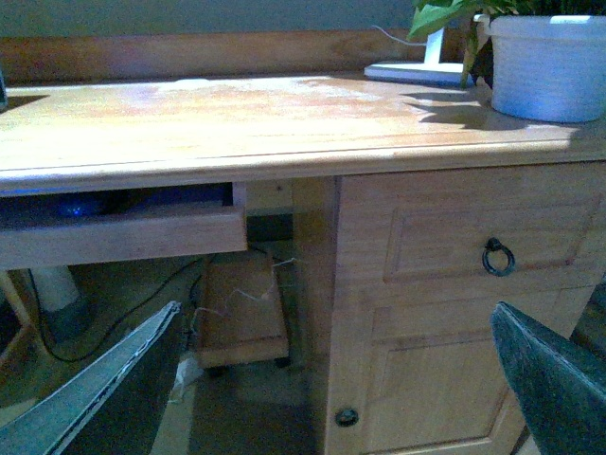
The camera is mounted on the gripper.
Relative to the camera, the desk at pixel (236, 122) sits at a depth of 48.7 cm.
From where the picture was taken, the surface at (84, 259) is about 38.9 cm away.
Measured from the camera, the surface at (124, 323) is 128.2 cm away.
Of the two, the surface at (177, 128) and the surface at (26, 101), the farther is the surface at (26, 101).
